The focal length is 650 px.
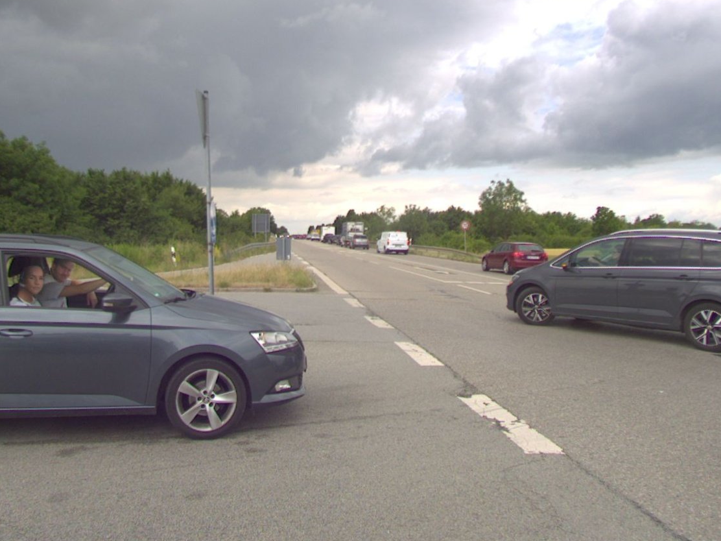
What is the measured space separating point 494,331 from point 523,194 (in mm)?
46625

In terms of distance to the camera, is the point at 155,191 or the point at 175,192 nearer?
the point at 175,192

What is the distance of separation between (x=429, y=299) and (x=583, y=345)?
6.68 metres

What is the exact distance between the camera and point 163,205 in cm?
4591

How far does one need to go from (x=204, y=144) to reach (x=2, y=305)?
4641mm

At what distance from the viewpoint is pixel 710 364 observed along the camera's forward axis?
8.38 metres

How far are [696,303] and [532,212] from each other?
48592mm

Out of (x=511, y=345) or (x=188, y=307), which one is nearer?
(x=188, y=307)

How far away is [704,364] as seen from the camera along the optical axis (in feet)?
27.5

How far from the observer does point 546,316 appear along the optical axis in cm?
1152

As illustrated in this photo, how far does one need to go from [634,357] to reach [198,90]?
21.3 ft

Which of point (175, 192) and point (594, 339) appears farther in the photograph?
point (175, 192)

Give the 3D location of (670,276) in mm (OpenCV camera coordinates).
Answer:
(4406, 66, 9859)

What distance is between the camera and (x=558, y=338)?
1016 centimetres

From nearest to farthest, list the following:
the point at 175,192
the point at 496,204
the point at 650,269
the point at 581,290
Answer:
the point at 650,269
the point at 581,290
the point at 175,192
the point at 496,204

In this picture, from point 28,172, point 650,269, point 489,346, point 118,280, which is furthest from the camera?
point 28,172

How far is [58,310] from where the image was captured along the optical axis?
5.31 metres

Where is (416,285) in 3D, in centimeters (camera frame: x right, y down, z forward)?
(173, 45, 2083)

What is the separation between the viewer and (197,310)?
4593 mm

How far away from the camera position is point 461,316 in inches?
486

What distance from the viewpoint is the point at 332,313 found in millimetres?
12425

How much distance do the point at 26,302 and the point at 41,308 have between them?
349mm

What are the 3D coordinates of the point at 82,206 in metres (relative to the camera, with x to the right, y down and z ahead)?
(-18.65, -4.13, 41.55)
